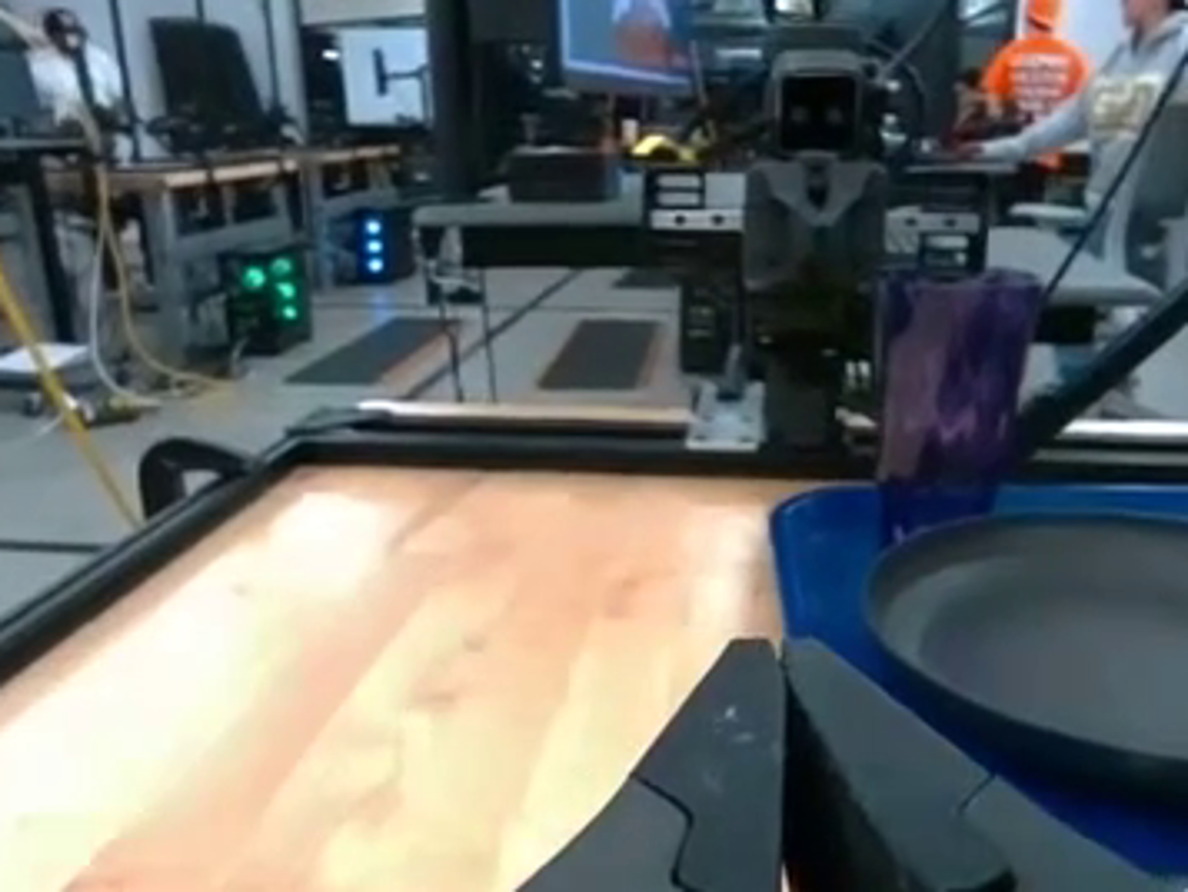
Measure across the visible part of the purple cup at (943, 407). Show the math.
Actual size ≈ 7.0 cm
Opposite edges: (884, 407), (1017, 409)
Size in the image = √((1017 - 884)² + (409 - 407)²) = 133 px
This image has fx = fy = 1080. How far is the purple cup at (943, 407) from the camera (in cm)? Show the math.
Depth = focal length · actual size / size in the image = 1080 · 7.0 / 133 = 56.8 cm
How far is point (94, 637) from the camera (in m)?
0.524
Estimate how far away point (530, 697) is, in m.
0.473
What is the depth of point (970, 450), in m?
0.573
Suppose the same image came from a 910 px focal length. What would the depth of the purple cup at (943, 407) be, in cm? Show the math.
Depth = focal length · actual size / size in the image = 910 · 7.0 / 133 = 47.9 cm
